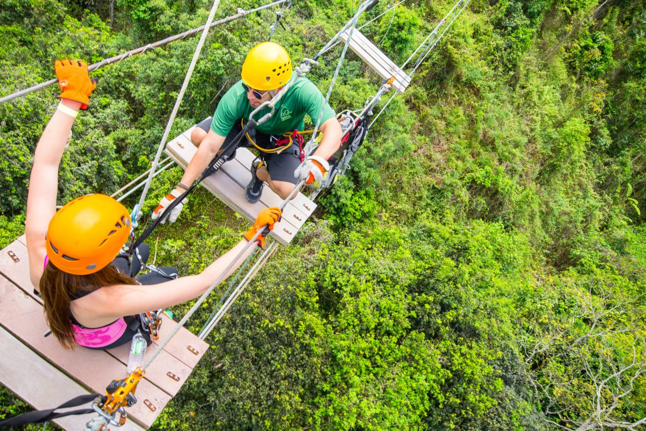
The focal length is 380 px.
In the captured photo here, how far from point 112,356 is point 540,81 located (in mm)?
14084

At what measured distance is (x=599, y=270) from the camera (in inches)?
431

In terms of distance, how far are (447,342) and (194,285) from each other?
17.1 feet

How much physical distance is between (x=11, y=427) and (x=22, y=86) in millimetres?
4003

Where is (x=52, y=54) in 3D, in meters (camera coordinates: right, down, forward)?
(-4.45, -2.64, 6.22)

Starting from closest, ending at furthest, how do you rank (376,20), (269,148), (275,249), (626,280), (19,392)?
(19,392)
(269,148)
(275,249)
(376,20)
(626,280)

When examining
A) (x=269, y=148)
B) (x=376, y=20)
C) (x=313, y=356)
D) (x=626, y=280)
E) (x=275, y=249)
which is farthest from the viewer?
(x=626, y=280)

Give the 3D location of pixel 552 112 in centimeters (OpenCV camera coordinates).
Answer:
(726, -324, 1196)

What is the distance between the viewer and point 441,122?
946 cm

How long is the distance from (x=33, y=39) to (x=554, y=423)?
1171cm

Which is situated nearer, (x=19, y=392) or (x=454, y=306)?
(x=19, y=392)

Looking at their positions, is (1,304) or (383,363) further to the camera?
(383,363)

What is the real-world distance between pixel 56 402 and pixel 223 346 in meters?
2.80

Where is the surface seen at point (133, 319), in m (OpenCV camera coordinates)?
(-1.09, 0.60, 2.17)

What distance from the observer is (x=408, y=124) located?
830 centimetres

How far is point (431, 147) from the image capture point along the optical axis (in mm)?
9172

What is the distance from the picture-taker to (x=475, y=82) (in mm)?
10266

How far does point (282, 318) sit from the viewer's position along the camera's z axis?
16.7 feet

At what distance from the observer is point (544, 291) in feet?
30.6

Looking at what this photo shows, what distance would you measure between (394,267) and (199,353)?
4.05m

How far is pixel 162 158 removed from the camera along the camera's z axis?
6480 mm

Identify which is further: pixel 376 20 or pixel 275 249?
pixel 376 20

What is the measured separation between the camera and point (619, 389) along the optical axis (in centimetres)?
773
